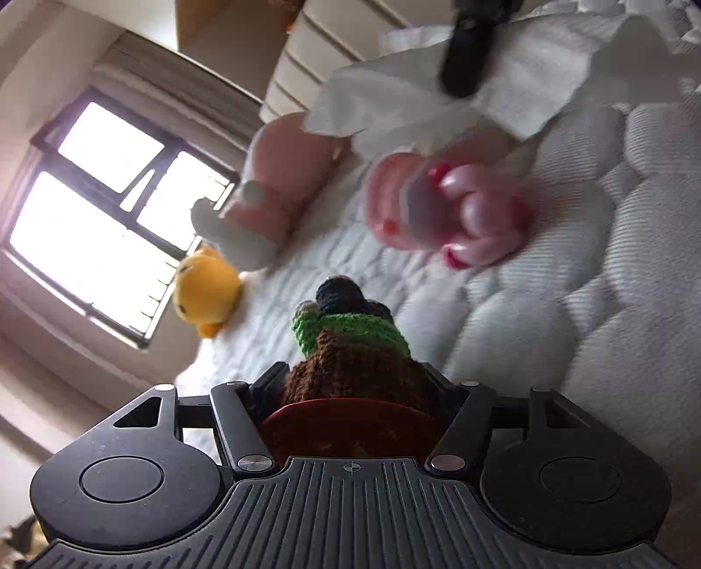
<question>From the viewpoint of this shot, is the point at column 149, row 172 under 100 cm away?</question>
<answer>no</answer>
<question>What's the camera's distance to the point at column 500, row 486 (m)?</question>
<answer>Roughly 0.051 m.</answer>
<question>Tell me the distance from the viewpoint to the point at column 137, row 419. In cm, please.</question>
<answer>About 7.0 cm.</answer>
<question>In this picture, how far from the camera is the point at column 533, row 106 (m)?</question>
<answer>It's 0.102 m away.</answer>
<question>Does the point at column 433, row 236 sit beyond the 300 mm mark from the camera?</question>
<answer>no</answer>
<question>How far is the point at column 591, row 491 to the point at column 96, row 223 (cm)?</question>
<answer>Around 245.1 cm.</answer>
